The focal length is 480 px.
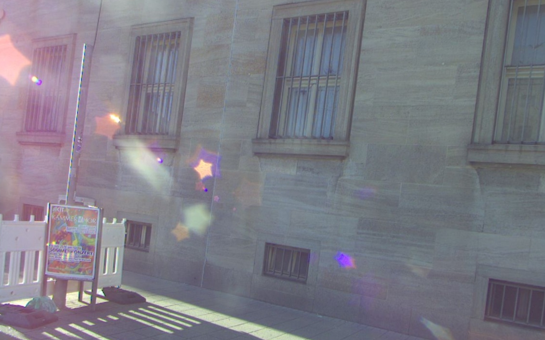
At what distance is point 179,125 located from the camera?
8995 mm

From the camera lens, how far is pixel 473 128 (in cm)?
656

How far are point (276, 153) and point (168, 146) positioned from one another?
2351 mm

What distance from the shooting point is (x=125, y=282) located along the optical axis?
7729mm

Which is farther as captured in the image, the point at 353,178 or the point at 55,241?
the point at 353,178

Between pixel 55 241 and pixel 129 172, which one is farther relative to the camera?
pixel 129 172

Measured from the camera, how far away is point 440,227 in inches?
257

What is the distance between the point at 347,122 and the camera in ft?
24.1

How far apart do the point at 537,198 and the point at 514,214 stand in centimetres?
31

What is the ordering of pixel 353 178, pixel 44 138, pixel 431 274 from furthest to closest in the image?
pixel 44 138
pixel 353 178
pixel 431 274

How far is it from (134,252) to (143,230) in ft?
1.54

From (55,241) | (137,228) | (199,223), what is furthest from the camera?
(137,228)

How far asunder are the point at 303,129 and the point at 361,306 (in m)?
2.81

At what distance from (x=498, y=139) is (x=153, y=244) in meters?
6.06

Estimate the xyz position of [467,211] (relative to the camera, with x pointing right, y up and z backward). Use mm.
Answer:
(2573, -543, -6407)

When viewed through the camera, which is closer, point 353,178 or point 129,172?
point 353,178

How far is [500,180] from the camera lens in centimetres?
628

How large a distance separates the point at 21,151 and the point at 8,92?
162 centimetres

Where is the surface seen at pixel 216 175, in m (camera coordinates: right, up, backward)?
(-0.99, -0.10, -8.45)

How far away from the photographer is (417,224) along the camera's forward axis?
6697mm

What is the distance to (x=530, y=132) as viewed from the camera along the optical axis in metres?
6.50

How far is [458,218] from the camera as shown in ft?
21.1

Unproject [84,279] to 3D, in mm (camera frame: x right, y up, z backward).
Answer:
(-2330, -1294, -5688)
